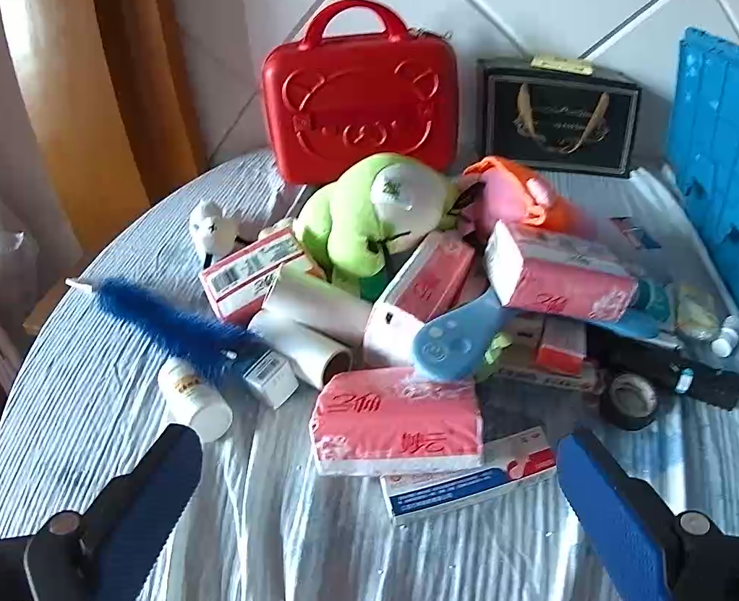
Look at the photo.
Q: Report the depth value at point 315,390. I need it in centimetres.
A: 40.7 cm
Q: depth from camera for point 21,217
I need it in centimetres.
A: 108.0 cm
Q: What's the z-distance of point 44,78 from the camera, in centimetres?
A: 68.3 cm
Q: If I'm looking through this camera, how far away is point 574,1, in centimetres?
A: 60.5 cm
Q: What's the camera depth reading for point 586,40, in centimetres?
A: 64.8 cm
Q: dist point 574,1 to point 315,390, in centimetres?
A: 77.8 cm
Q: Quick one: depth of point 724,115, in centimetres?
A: 35.6 cm
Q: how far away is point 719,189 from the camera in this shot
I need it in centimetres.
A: 39.2 cm
